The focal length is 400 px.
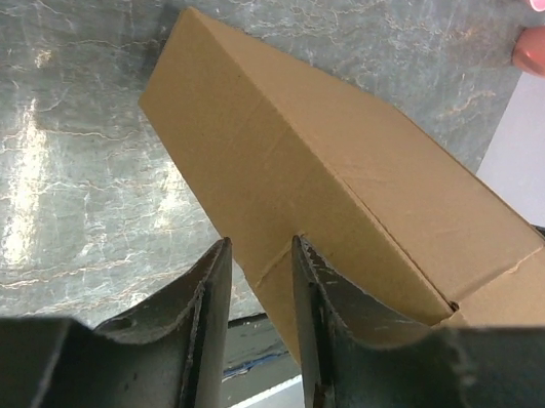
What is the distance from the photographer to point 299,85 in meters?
0.22

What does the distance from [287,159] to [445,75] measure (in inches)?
16.59

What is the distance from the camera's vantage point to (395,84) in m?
0.42

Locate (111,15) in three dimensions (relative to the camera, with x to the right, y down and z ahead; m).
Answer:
(-0.085, -0.100, 0.207)

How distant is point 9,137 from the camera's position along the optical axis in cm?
19.8

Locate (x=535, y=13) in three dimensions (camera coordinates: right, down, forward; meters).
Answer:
(0.410, -0.297, 0.617)

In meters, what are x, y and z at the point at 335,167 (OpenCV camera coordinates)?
(0.023, -0.014, 0.152)

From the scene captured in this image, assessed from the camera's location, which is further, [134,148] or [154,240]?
[154,240]

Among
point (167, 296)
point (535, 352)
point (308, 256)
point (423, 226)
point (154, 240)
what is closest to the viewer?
point (535, 352)

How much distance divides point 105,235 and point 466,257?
0.21 meters

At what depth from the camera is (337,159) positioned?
160 millimetres

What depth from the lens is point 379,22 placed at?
36.2 centimetres

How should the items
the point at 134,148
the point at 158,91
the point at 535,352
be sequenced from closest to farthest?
the point at 535,352
the point at 158,91
the point at 134,148

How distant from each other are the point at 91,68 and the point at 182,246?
147 millimetres

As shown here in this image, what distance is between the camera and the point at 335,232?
0.14m

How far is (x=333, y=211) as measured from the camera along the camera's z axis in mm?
145

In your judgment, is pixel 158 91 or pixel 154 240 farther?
pixel 154 240

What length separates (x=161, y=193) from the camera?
0.908 ft

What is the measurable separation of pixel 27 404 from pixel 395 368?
0.03 metres

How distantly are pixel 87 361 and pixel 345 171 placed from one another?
5.08 inches

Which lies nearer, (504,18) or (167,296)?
(167,296)

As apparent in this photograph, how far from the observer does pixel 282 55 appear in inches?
10.14

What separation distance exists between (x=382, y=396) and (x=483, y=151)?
0.77 meters
